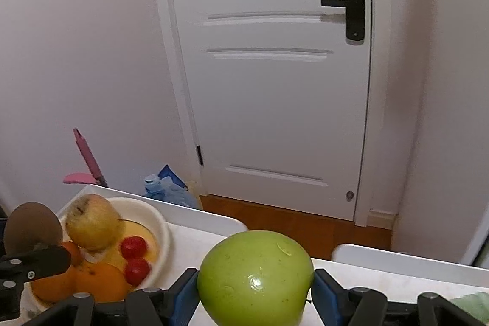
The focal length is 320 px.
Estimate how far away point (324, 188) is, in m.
1.37
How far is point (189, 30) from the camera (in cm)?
112.2
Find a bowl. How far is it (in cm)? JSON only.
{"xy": [132, 209], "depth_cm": 41.7}
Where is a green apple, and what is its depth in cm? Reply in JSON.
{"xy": [254, 280], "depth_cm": 11.6}
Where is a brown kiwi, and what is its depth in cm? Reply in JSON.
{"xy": [33, 227], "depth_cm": 17.2}
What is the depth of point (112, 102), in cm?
100.6
